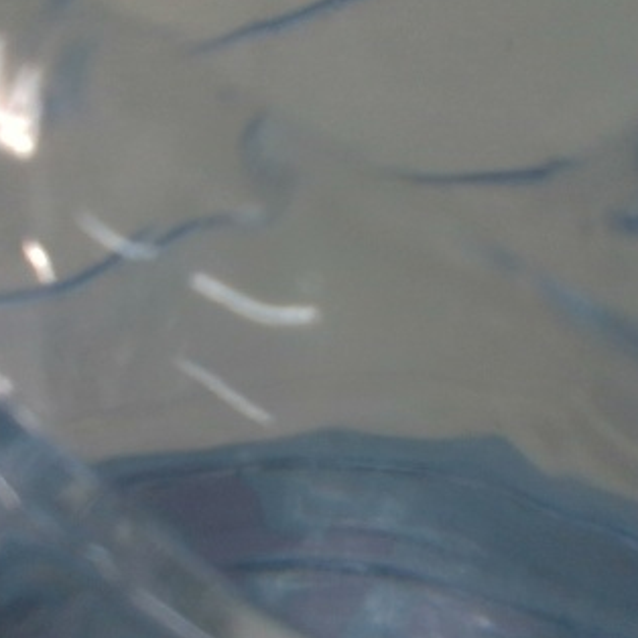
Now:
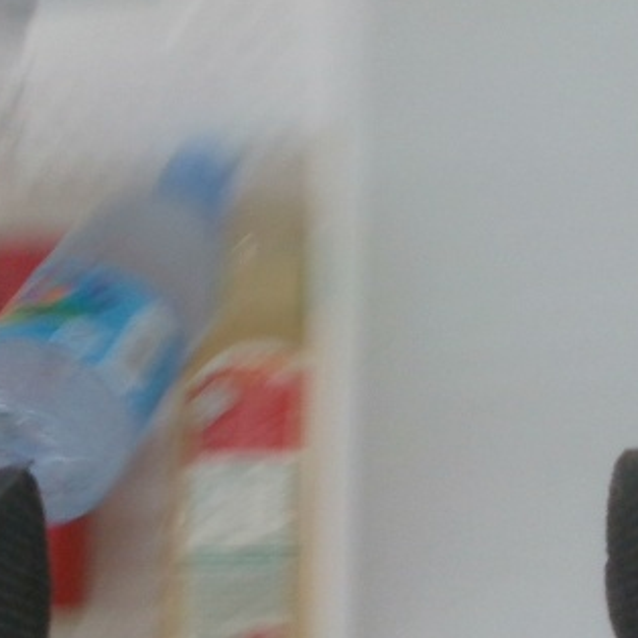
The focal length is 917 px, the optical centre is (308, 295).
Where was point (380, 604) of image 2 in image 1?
hidden
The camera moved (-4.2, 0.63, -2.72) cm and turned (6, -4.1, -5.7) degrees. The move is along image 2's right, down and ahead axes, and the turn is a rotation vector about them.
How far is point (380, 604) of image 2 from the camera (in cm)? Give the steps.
Match in image 1: hidden, so can't triangulate
Estimated depth ≈ 37.6 cm
